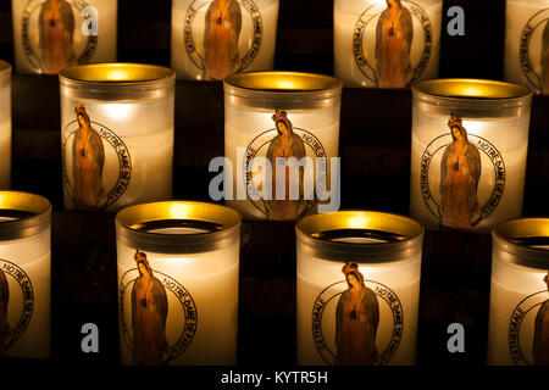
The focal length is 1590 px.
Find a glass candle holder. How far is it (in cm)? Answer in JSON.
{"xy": [178, 283], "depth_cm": 80.8}
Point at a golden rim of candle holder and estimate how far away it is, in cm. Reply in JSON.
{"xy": [360, 227], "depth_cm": 84.3}
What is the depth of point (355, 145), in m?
0.98
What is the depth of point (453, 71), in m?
1.02
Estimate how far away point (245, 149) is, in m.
0.88
